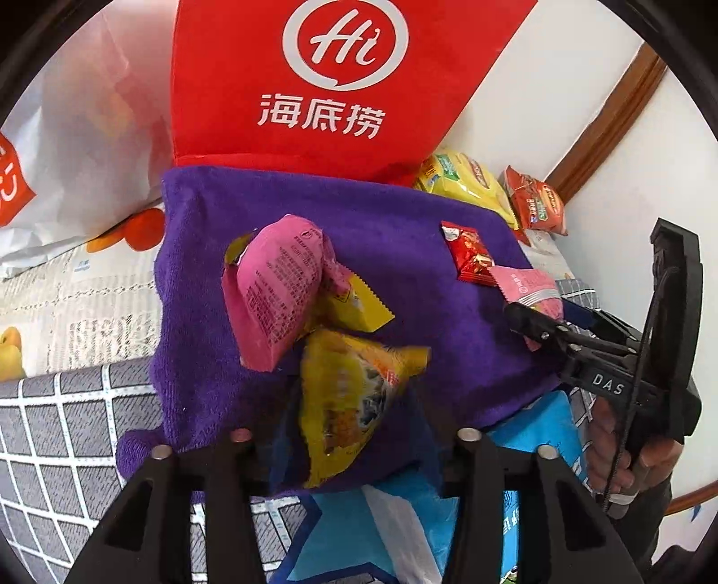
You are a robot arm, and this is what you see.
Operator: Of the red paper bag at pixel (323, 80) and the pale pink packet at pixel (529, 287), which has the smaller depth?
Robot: red paper bag
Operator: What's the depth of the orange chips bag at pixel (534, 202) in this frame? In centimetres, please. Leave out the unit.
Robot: 37.9
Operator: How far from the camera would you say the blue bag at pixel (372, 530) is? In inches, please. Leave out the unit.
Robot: 5.0
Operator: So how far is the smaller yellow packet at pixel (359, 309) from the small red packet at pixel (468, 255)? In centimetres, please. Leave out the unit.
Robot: 15.8
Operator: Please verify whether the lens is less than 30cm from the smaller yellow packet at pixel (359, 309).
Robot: yes
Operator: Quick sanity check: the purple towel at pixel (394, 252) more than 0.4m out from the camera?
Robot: no
